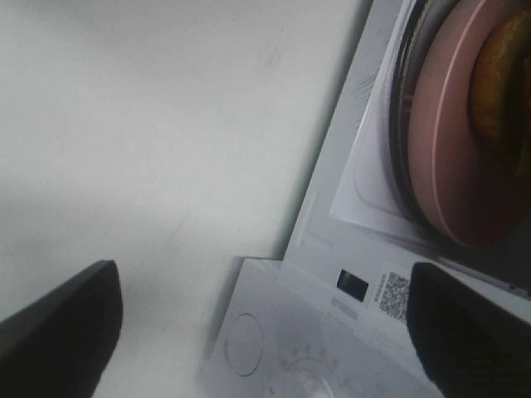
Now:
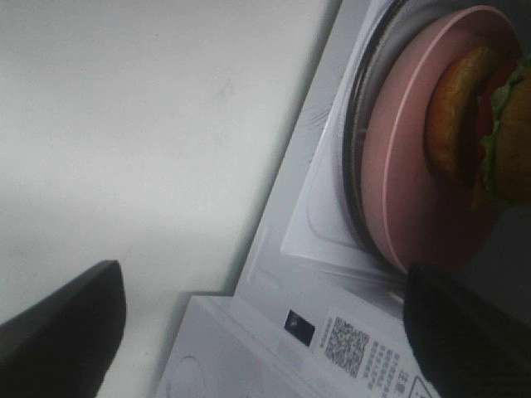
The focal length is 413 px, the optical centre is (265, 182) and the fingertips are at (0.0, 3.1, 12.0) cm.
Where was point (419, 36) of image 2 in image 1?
[463, 0]
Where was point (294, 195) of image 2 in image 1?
[342, 160]
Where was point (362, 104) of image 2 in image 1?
[408, 69]
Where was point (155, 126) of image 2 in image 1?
[208, 95]
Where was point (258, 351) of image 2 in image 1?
[314, 306]
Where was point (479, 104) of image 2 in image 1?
[525, 67]
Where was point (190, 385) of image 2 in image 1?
[248, 341]
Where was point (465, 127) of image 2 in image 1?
[511, 91]
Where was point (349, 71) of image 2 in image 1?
[395, 37]
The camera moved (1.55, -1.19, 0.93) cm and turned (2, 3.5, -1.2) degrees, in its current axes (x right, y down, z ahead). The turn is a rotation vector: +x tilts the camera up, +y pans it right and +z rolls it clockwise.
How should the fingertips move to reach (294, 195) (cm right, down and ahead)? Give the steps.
In image 1: (342, 160)
Lens distortion: small
With the camera's turn undone = (342, 160) rotated by (-2, -3.5, 1.2) degrees = (316, 176)
Shift in x = 316 - 294 = 22 px
Pixels from centre = 316 - 265 = 51 px
Depth = (focal length * move right - pixels from centre * move ahead) / shift = (413 * 1.55 - 51 * 0.93) / 22 = (640.15 - 47.43) / 22 = 592.72 / 22 = 26.9 cm
Right of the camera = (x - centre x) * depth / focal length = (294 - 265) * 26.9 / 413 = 1.9 cm
Down from the camera = (y - centre y) * depth / focal length = (195 - 182) * 26.9 / 413 = 0.8 cm
From the fingertips = (right, down, depth) - fingertips = (1.9, 0.8, 26.9) - (0.0, 3.1, 12.0) = (1.9, -2.3, 14.9) cm
Is that point where the fingertips would close? no
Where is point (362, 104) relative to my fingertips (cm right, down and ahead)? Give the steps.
In image 1: (408, 69)
Lens distortion: small
With the camera's turn undone = (408, 69) rotated by (-2, -3.5, 1.2) degrees = (381, 89)
Shift in x = 381 - 362 = 19 px
Pixels from centre = 381 - 265 = 116 px
Depth = (focal length * move right - pixels from centre * move ahead) / shift = (413 * 1.55 - 116 * 0.93) / 19 = (640.15 - 107.88) / 19 = 532.27 / 19 = 28.0 cm
Right of the camera = (x - centre x) * depth / focal length = (362 - 265) * 28.0 / 413 = 6.6 cm
Down from the camera = (y - centre y) * depth / focal length = (104 - 182) * 28.0 / 413 = -5.3 cm
From the fingertips = (right, down, depth) - fingertips = (6.6, -5.3, 28.0) - (0.0, 3.1, 12.0) = (6.6, -8.4, 16.0) cm
Is that point where the fingertips would close? no
